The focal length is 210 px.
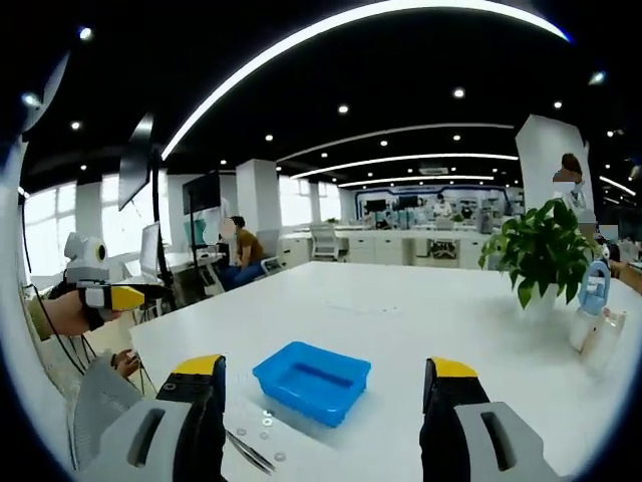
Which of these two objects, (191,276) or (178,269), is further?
(191,276)

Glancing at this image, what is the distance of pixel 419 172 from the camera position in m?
5.059

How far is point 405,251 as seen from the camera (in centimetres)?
280.3

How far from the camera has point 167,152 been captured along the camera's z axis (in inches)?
90.38

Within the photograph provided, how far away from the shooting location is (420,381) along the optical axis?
11.91 inches

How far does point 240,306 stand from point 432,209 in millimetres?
5573

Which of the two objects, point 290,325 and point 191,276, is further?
point 191,276

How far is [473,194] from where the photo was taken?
4.491 m

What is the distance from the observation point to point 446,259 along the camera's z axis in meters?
4.215

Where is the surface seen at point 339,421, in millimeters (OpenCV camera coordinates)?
(22, 235, 236)

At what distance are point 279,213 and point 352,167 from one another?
2.336 m

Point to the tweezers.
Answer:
[249,452]

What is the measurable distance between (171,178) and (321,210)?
3.849 metres

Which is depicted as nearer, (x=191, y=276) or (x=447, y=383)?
(x=447, y=383)

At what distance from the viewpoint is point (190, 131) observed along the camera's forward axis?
1.954m

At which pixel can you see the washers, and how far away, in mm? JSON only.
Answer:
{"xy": [267, 422], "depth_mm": 241}

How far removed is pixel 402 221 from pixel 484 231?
284.0 cm

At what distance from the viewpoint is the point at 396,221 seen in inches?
209.43

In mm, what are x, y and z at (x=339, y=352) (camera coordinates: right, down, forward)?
(34, 210, 428)
